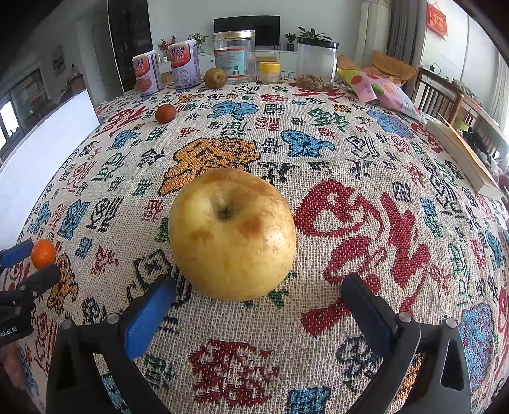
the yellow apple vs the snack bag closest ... The yellow apple.
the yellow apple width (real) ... 6 cm.
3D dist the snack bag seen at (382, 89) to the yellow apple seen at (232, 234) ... 42 cm.
